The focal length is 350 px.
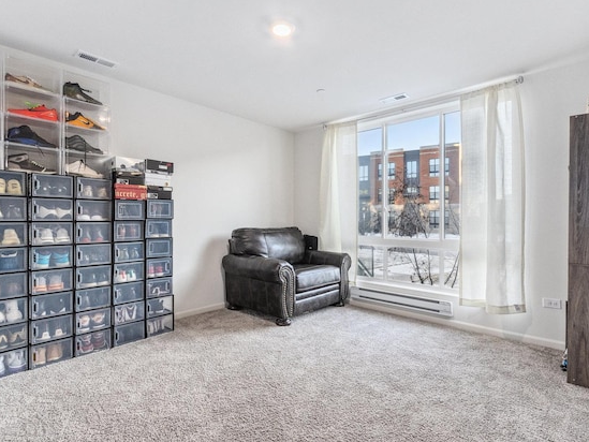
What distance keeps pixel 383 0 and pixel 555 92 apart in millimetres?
1947

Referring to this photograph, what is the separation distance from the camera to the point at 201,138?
4181mm

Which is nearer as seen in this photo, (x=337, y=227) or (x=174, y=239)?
(x=174, y=239)

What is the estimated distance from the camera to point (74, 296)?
2.86 meters

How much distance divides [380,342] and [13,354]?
2.85 metres

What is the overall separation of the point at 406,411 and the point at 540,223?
214cm

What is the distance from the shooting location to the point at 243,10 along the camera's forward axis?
7.37 feet

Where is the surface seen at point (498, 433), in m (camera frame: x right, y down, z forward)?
(1.07, 1.11, 1.84)

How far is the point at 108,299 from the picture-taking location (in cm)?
307

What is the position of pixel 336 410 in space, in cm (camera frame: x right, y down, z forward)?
(25, 111, 207)

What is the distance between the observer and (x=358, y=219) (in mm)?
4602

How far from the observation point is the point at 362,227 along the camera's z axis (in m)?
4.64

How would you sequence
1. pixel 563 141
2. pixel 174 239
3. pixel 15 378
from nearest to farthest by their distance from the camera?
1. pixel 15 378
2. pixel 563 141
3. pixel 174 239

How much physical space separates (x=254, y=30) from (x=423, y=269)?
306cm

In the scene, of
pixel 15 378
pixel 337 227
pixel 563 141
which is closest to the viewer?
pixel 15 378

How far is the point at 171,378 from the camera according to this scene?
2.49 meters

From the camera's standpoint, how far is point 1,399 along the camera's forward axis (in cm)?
222

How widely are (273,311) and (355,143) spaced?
2.36 meters

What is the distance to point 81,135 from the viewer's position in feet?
10.5

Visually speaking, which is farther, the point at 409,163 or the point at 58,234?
the point at 409,163

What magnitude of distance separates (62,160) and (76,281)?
39.8 inches

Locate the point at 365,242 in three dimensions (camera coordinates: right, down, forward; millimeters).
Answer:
(924, 286, 4595)

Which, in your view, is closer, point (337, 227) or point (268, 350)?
point (268, 350)
